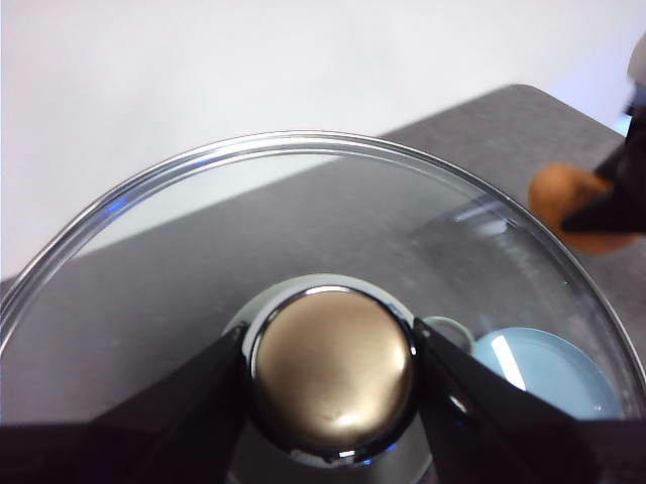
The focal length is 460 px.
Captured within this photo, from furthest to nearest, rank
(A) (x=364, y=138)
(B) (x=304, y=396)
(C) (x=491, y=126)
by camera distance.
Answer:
(C) (x=491, y=126), (A) (x=364, y=138), (B) (x=304, y=396)

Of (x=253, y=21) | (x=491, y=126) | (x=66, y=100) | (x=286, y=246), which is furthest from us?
(x=491, y=126)

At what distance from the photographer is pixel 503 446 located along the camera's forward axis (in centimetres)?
7.4

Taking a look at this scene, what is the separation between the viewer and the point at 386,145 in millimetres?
223

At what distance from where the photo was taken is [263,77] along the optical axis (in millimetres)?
747

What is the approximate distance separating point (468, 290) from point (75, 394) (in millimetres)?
561

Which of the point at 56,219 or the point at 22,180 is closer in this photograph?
the point at 22,180

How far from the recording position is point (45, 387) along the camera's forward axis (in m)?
0.594

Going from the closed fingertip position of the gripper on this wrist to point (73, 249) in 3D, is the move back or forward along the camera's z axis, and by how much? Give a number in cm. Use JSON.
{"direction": "forward", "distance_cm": 3.9}

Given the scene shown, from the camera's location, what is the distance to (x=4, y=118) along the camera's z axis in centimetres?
57.5

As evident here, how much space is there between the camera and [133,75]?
2.065 feet

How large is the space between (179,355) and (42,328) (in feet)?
0.680

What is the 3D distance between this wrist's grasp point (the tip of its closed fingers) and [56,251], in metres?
0.108

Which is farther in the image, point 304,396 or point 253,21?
point 253,21

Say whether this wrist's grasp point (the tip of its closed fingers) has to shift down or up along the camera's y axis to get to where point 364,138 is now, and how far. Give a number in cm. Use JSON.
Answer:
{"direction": "up", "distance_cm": 7.7}

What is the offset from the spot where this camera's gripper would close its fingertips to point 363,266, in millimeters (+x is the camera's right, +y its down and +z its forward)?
(53, 12, 600)

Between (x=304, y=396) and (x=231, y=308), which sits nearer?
(x=304, y=396)

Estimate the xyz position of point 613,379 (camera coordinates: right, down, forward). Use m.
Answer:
(0.104, 0.051, 0.169)

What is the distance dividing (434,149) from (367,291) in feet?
2.912

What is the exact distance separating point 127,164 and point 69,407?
0.354 m

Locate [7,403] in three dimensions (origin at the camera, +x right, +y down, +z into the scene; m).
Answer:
(-0.409, 0.205, 0.580)

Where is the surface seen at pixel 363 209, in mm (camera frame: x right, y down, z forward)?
(60, -60, 825)

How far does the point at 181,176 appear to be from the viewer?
191 millimetres

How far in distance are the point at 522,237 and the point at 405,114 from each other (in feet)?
2.691

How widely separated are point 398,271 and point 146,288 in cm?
38.9

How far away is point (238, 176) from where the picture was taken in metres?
0.849

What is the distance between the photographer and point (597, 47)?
1.249 metres
